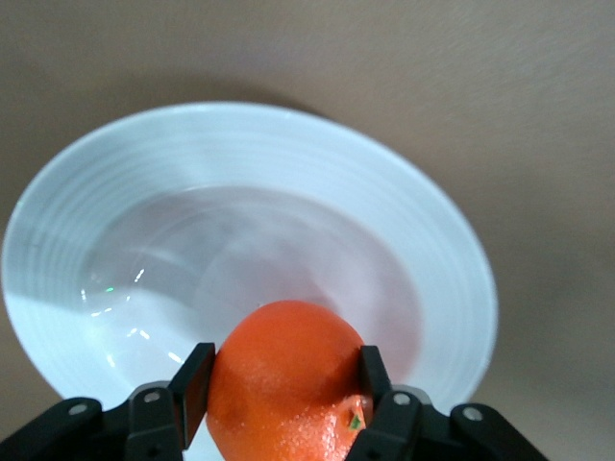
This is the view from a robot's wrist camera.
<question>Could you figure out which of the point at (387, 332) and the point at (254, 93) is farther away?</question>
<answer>the point at (387, 332)</answer>
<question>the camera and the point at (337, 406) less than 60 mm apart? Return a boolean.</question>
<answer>false</answer>
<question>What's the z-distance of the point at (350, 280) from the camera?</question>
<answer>~179 mm</answer>
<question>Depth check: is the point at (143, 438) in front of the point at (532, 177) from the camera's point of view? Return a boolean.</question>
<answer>true</answer>
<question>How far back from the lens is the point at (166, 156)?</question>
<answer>~146 mm</answer>
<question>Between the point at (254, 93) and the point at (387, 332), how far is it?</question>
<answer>~130 mm</answer>
